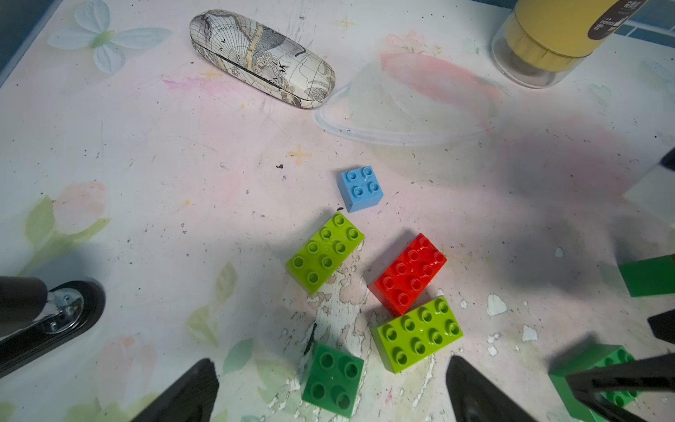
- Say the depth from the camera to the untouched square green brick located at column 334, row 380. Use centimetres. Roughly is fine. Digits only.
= 14
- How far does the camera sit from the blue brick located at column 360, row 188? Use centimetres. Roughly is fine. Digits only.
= 21
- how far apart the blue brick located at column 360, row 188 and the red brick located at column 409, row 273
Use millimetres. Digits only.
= 80
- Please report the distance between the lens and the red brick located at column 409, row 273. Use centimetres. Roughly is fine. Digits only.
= 20
